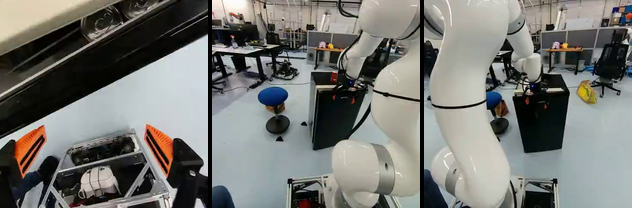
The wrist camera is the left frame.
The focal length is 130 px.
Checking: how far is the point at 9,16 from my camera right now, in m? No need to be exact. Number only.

0.09

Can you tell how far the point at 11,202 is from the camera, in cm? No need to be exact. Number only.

8

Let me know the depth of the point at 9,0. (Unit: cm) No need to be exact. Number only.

9

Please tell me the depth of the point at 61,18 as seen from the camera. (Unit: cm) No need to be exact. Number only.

10

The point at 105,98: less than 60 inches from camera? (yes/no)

Yes.

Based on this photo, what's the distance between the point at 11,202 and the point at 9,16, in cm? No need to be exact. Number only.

14

